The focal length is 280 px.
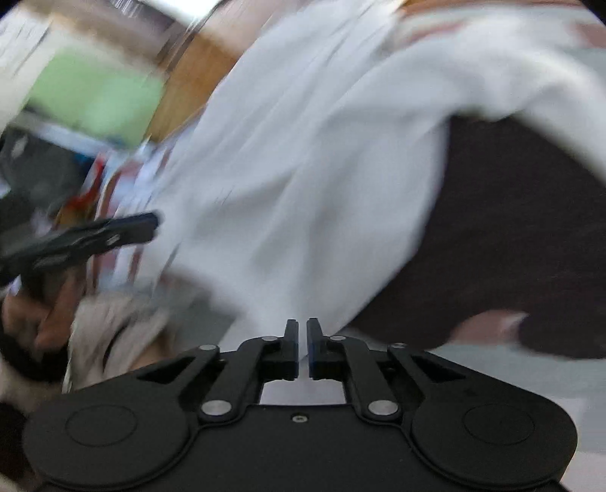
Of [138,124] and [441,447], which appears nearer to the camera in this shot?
[441,447]

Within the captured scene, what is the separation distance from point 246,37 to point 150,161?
1.462 ft

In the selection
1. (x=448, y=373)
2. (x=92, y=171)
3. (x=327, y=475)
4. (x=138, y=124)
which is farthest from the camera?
(x=138, y=124)

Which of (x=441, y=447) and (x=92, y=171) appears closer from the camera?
(x=441, y=447)

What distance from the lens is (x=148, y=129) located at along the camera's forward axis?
911 millimetres

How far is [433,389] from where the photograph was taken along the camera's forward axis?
2.48 inches

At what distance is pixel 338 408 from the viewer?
0.06 m

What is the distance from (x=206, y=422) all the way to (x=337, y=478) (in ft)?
0.10

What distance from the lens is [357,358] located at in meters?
0.09

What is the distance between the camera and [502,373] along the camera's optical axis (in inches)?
6.00

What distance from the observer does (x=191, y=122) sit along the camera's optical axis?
1.919 ft

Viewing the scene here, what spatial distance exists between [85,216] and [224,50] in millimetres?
656

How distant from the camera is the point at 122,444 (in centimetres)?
4.0

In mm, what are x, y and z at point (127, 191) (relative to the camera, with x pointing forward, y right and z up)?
(680, -513, 206)

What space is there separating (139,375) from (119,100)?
1.23 metres

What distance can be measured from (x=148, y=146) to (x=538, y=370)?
2.935 feet

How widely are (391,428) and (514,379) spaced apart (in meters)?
0.16

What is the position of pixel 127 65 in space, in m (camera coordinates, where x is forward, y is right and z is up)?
(0.805, -0.761, 0.844)

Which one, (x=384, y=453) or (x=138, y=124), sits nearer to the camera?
(x=384, y=453)

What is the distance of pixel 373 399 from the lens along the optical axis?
0.203ft

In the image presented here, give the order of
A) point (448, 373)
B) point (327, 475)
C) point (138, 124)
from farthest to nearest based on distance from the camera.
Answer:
point (138, 124), point (448, 373), point (327, 475)

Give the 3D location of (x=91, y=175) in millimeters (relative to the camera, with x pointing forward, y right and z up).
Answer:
(687, -692, 280)

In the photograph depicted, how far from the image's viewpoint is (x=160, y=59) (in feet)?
5.25
